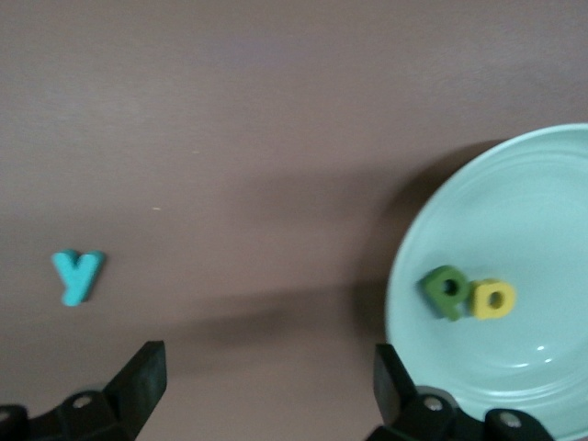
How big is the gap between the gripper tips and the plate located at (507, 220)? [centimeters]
16.1 cm.
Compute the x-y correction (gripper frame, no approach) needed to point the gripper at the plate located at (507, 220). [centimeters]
14.0 cm right, 5.5 cm up.
